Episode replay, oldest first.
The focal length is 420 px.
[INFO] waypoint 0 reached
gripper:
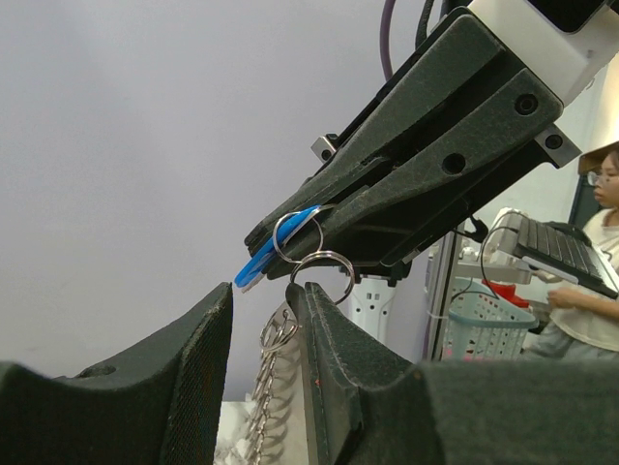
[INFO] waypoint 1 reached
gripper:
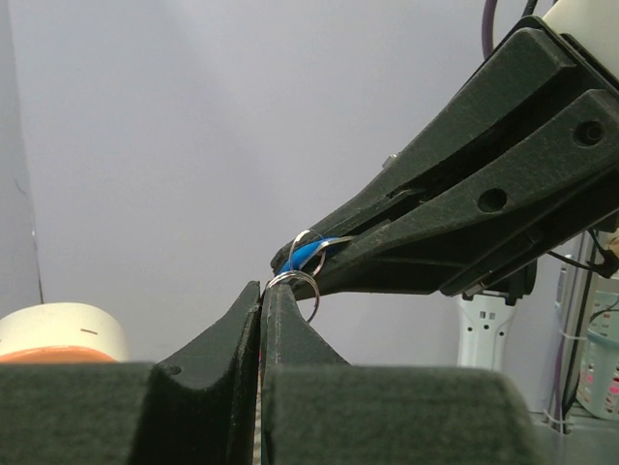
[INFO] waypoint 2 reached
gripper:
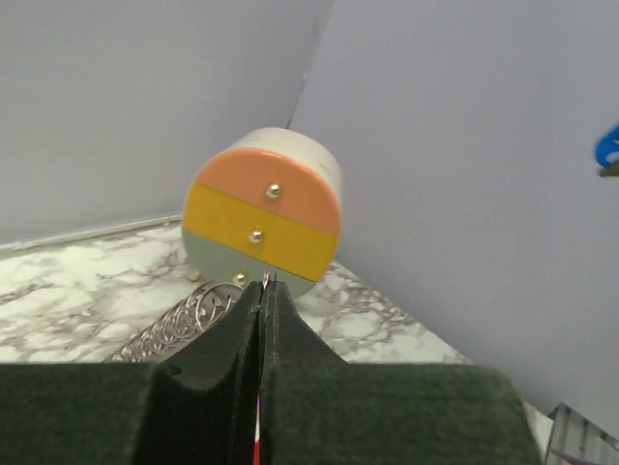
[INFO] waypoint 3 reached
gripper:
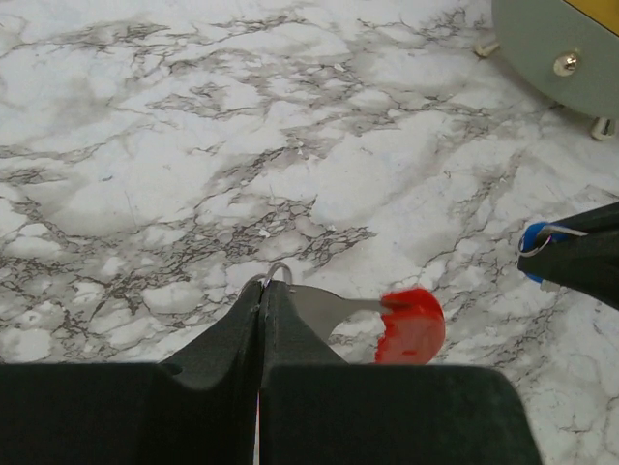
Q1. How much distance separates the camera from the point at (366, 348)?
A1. 11.9 inches

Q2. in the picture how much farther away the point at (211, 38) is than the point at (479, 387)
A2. 14.6 inches

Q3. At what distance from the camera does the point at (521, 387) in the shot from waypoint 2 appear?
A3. 30.9 inches

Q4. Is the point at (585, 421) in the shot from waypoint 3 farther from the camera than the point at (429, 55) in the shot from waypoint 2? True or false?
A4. false

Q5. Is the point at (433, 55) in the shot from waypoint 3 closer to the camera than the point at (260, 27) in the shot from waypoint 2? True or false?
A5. true

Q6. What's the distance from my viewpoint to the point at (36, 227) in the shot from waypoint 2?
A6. 24.4 inches

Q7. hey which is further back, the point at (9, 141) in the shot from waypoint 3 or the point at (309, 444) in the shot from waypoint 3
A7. the point at (9, 141) in the shot from waypoint 3

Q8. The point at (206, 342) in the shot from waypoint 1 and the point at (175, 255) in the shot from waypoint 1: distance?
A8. 30.0 inches

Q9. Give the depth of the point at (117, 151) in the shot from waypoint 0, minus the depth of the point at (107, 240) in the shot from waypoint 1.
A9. -4.6 inches

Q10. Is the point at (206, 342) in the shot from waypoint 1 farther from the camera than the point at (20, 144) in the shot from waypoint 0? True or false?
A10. false

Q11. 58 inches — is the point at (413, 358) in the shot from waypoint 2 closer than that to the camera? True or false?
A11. true

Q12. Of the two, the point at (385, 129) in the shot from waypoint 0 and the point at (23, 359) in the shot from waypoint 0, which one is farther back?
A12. the point at (23, 359) in the shot from waypoint 0

